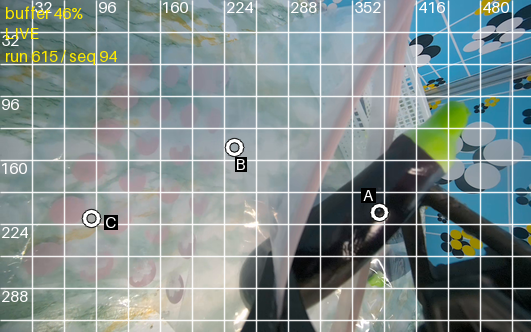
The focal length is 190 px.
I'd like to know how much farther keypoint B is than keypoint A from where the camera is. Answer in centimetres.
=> 20.4 centimetres.
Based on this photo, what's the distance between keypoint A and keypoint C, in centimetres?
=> 27.0 centimetres.
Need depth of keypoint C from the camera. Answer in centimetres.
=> 19.8 centimetres.
